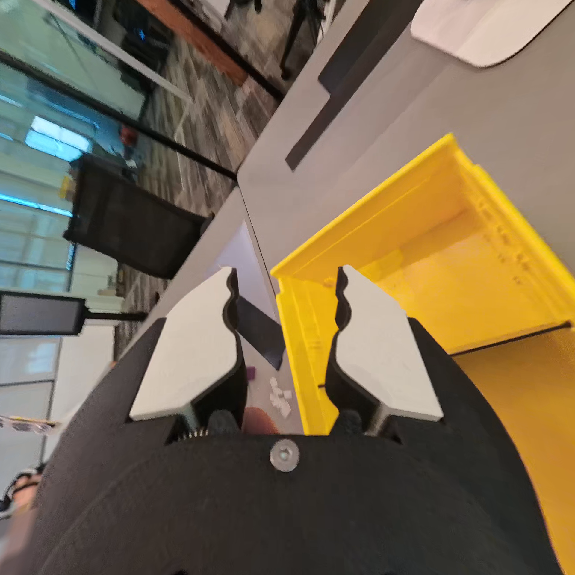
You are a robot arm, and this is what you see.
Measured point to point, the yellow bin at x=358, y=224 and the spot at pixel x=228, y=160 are 2.36 meters apart.
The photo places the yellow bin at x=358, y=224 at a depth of 0.25 meters.
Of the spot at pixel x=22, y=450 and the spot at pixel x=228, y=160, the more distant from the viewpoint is the spot at pixel x=22, y=450.
